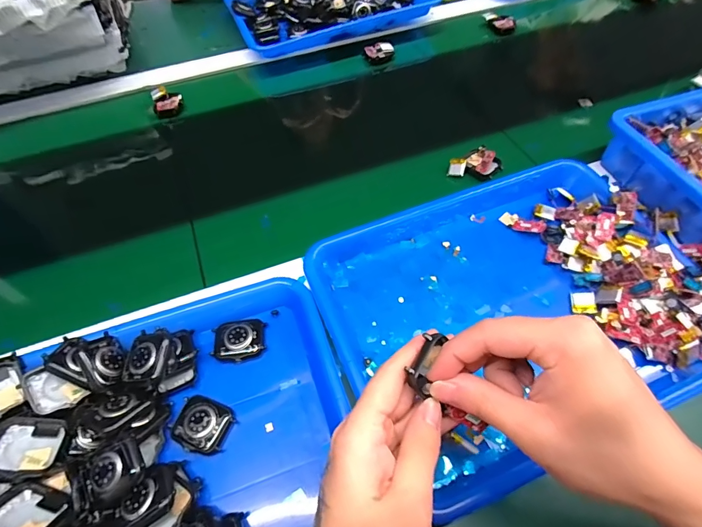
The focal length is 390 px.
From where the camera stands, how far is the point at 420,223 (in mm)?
422

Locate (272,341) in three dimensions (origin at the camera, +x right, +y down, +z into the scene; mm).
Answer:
(-71, 70, 354)

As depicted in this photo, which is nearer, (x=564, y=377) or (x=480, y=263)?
(x=564, y=377)

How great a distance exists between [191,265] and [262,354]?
760 millimetres

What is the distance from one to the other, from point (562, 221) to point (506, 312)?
12.8 centimetres

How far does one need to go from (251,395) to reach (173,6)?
79.6 cm

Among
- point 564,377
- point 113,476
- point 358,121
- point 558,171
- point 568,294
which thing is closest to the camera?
point 564,377

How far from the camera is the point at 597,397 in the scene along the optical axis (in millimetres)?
178

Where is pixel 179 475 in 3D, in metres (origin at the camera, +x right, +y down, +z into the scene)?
(-0.125, 0.155, 0.287)

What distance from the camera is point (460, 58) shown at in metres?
2.521

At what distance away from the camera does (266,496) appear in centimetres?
29.0

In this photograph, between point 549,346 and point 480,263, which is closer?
point 549,346

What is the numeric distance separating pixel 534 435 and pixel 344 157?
2.515 m

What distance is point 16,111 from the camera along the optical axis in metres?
0.604

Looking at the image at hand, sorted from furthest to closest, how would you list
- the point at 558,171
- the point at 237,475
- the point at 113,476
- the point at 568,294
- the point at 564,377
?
the point at 558,171 → the point at 568,294 → the point at 237,475 → the point at 113,476 → the point at 564,377

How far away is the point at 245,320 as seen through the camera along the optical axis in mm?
356

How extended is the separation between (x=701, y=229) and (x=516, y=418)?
0.335m

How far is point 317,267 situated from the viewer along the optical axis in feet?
1.216

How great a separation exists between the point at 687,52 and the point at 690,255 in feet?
3.733

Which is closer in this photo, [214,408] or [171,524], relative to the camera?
[171,524]

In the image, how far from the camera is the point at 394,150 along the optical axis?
263.1 centimetres

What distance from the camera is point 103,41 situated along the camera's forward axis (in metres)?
0.555

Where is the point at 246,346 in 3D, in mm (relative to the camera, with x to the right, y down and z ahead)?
(-90, 72, 341)
